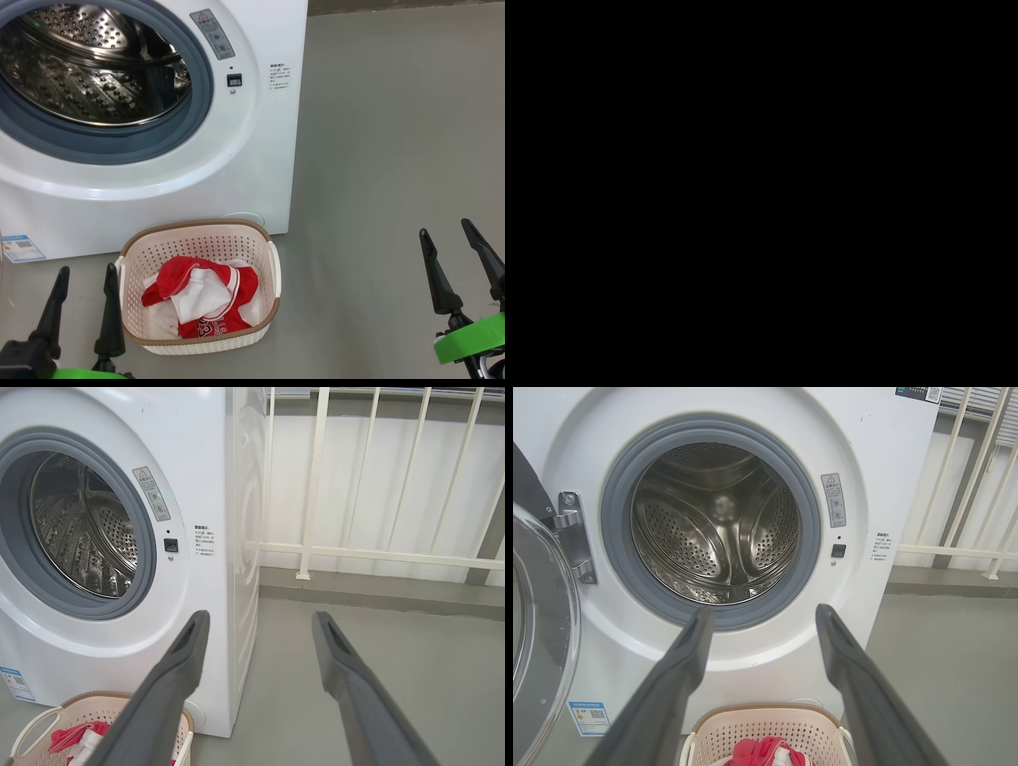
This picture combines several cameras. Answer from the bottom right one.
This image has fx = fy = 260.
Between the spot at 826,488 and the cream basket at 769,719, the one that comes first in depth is the spot at 826,488.
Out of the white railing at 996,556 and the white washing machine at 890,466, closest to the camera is the white washing machine.
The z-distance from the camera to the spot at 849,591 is 45.0 centimeters.
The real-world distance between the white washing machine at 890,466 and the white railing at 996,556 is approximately 165.3 centimeters.
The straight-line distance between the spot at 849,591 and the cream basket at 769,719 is 31.0 centimeters.
